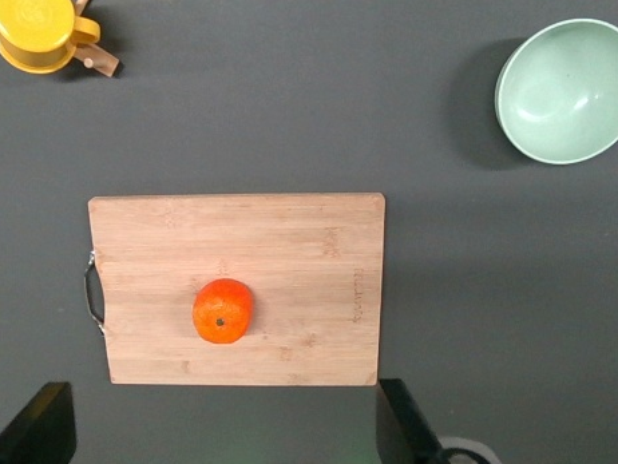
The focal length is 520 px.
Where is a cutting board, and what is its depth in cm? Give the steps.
Location: (306, 252)
Edges: (103, 289), (380, 289)
Apparent size = 380 − 103 = 277 px
Real size ≈ 32.4 cm
Depth = focal length × real size / apparent size = 520 × 32.4 / 277 = 60.8 cm
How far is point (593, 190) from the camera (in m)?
0.561
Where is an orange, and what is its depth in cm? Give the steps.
Location: (224, 300)
Edges: (222, 278), (222, 342)
Apparent size = 342 − 278 = 64 px
Real size ≈ 7.2 cm
Depth = focal length × real size / apparent size = 520 × 7.2 / 64 = 58.5 cm
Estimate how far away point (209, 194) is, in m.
0.587
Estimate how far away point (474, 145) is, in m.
0.556
